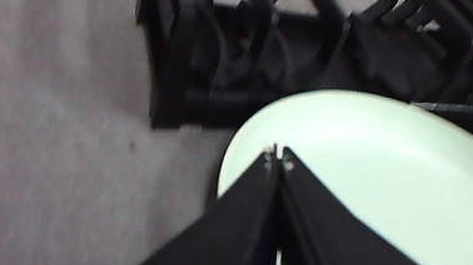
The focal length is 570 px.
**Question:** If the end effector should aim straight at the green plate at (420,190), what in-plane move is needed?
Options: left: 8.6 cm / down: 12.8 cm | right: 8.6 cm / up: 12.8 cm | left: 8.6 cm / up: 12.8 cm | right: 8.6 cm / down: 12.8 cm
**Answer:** right: 8.6 cm / down: 12.8 cm

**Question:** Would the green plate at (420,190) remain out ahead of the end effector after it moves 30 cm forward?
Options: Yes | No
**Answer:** No

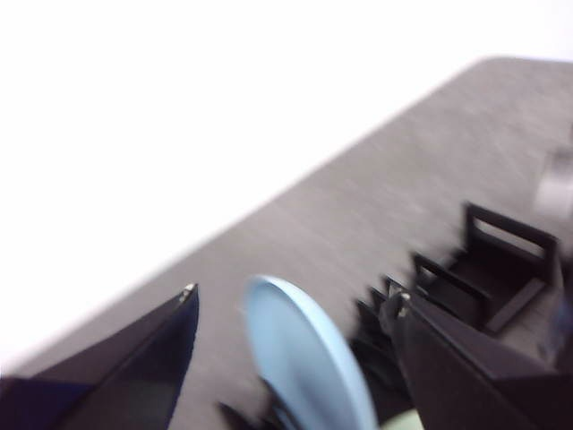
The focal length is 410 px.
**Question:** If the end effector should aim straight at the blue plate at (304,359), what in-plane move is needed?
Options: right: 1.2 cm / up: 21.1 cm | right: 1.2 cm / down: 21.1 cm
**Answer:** right: 1.2 cm / down: 21.1 cm

